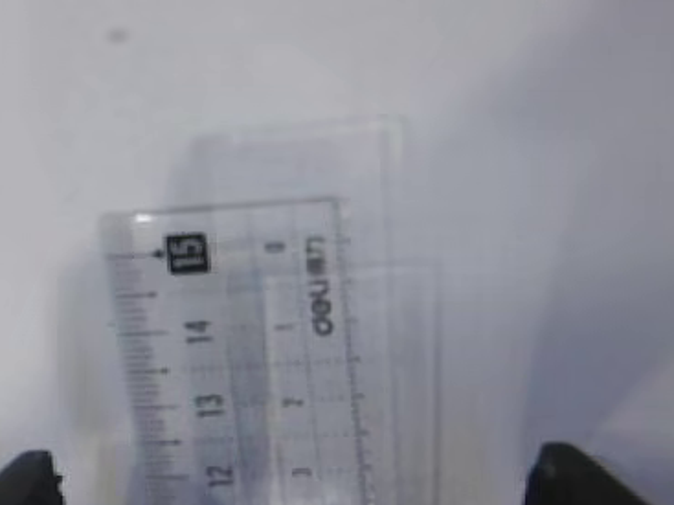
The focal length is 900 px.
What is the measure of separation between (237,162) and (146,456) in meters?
0.041

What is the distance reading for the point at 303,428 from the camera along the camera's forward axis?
4.42 inches

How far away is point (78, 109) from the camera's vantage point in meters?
0.124

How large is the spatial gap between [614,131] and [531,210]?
1.5 centimetres

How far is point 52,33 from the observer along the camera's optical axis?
0.402ft

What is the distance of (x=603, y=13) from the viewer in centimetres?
11.9

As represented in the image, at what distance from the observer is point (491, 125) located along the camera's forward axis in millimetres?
122

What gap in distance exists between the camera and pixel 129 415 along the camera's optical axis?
13.0 cm

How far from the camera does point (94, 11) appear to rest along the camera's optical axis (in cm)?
12.2

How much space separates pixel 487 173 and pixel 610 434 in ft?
0.133

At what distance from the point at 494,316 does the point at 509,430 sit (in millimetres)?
17

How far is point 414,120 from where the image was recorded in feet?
0.402

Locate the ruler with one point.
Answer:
[256, 430]

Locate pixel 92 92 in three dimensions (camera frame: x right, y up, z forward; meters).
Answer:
(-0.034, 0.022, 0.123)

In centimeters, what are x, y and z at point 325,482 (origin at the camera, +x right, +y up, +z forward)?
(-0.1, -2.9, 11.5)
